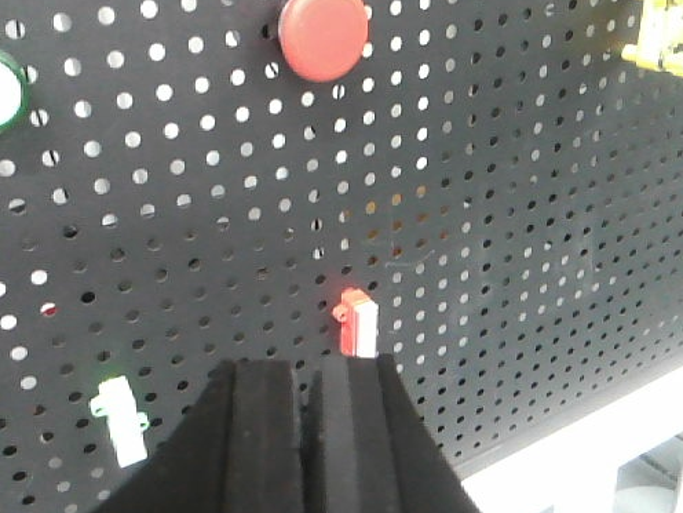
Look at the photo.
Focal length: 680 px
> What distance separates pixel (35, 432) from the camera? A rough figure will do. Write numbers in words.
Thirty centimetres.
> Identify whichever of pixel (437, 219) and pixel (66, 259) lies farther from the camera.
Pixel (437, 219).
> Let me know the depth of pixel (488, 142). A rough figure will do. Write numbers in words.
Thirty-six centimetres.
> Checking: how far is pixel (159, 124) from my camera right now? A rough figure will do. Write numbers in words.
Twenty-seven centimetres.
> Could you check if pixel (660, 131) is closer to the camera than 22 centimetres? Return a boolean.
False
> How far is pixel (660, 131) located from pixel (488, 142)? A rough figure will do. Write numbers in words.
Fifteen centimetres.
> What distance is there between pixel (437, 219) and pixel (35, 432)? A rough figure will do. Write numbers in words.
Twenty-two centimetres.
